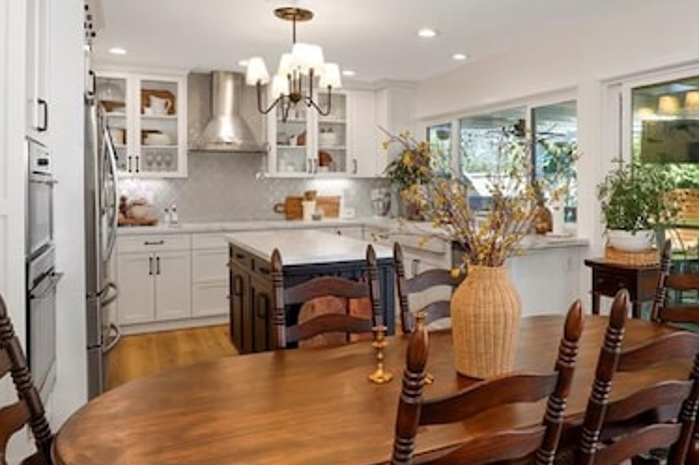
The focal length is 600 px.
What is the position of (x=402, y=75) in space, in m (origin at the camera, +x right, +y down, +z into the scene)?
(0.57, -1.64, 6.07)

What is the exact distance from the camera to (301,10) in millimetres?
3750

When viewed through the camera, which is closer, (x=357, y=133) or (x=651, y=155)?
(x=651, y=155)

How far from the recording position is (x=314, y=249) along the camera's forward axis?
3794 millimetres

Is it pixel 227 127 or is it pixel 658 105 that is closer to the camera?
pixel 658 105

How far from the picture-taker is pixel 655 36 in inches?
134

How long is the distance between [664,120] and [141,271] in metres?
4.46

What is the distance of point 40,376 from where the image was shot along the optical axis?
284 cm

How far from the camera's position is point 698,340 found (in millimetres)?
1453

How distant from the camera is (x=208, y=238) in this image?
5786 mm

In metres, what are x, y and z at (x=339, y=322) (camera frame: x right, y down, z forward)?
(-0.03, 0.33, 2.28)

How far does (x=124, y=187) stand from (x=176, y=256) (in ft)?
3.03

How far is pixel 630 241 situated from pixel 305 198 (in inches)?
150

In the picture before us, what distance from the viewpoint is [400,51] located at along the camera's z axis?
16.2ft

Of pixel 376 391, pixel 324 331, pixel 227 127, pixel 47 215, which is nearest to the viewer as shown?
pixel 376 391

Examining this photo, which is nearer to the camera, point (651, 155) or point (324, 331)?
point (324, 331)

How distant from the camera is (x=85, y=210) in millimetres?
3333

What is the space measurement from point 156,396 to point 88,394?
2.00 metres

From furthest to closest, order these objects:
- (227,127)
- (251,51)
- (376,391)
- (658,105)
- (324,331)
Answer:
(227,127)
(251,51)
(658,105)
(324,331)
(376,391)

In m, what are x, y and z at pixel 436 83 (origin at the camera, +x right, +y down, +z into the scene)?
(0.92, -1.57, 6.09)

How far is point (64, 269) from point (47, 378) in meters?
0.57

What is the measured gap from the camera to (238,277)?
4613 millimetres

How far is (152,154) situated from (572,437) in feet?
17.4
